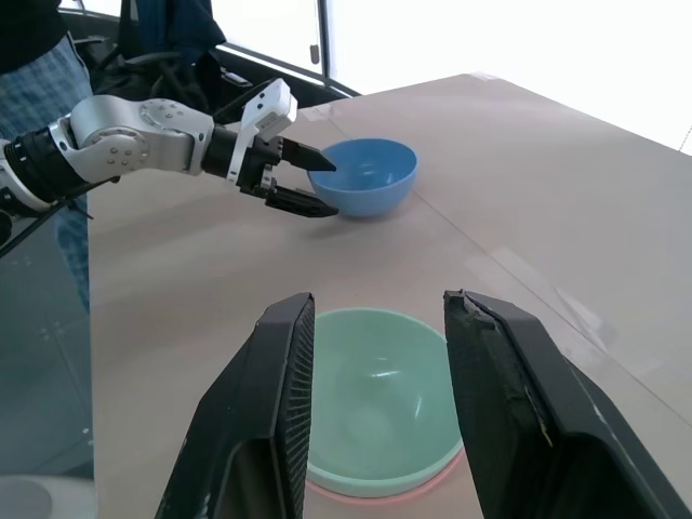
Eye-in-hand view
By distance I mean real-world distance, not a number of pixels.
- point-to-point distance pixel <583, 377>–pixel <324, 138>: 62.8 centimetres.
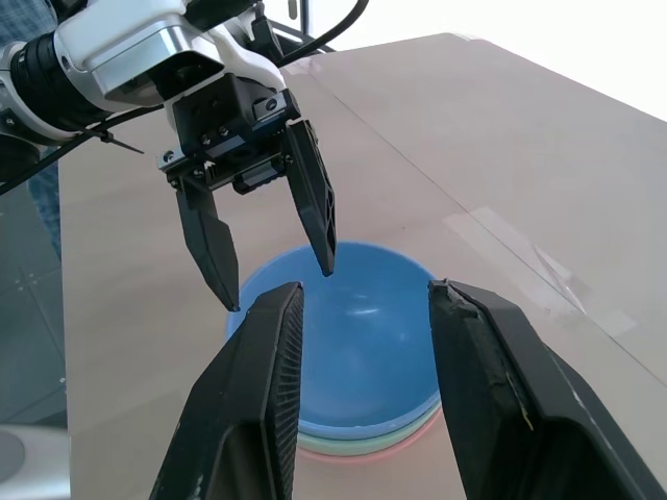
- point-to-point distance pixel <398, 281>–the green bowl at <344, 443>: 11.1 centimetres.
